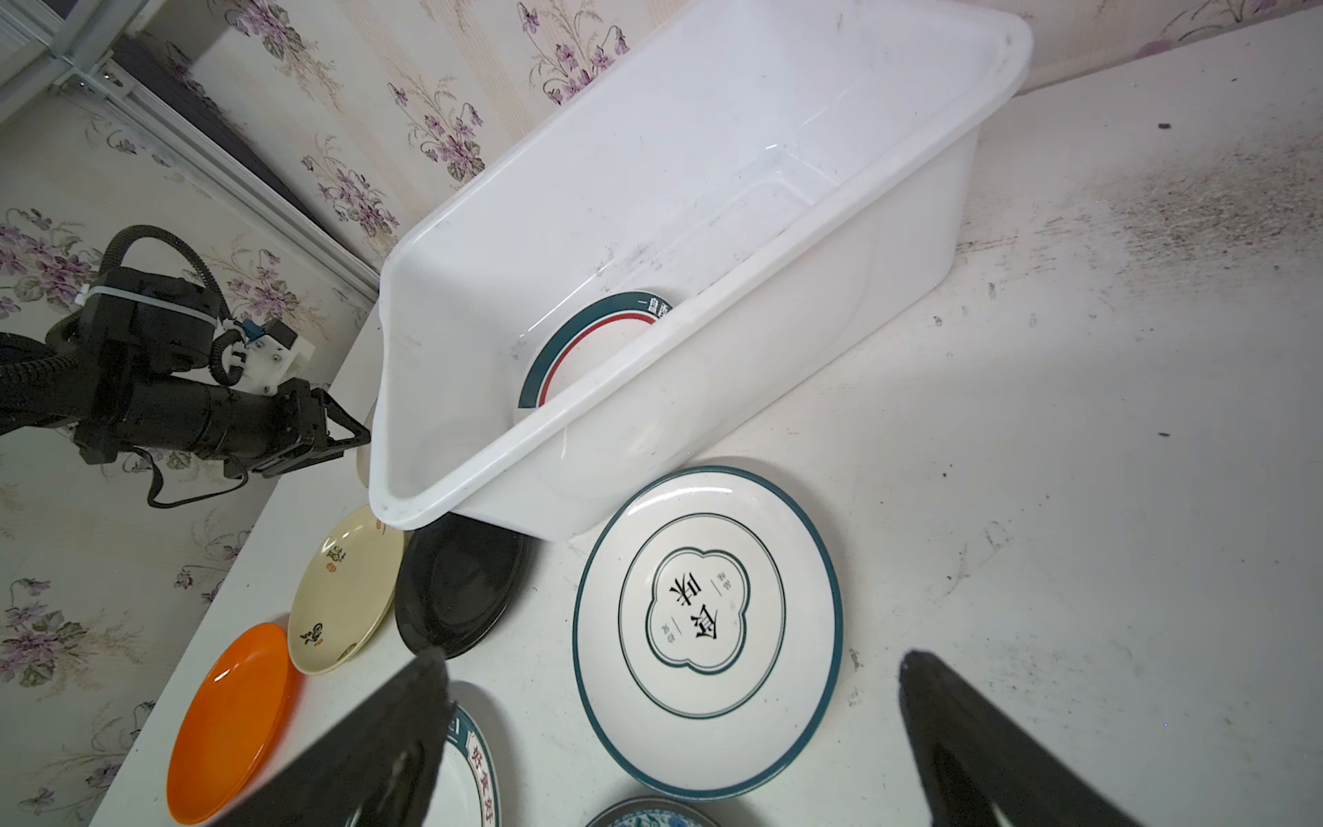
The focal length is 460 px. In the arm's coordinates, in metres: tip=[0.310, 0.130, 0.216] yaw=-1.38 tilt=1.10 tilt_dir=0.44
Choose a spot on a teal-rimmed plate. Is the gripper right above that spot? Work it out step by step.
Teal-rimmed plate: pixel (710, 595)
Spot straight below the gripper: (826, 708)
Error right in the image ≈ -0.066 m
Error up in the image ≈ 0.063 m
Image right, in the arm's axes = (cos(yaw), sin(yaw)) = (cos(-1.38), sin(-1.38)) = (0.190, -0.982)
Image up, in the arm's axes = (-sin(yaw), cos(yaw)) = (0.982, 0.190)
Move = error right × image right + error up × image up = -0.066 × (0.190, -0.982) + 0.063 × (0.982, 0.190) = (0.049, 0.077) m
New position = tip + move = (0.310, 0.130) + (0.049, 0.077) = (0.359, 0.207) m
Distance to move = √(0.049² + 0.077²) = 0.091 m
Lined up (within 0.02 m)? 0.091 ≥ 0.02, so no
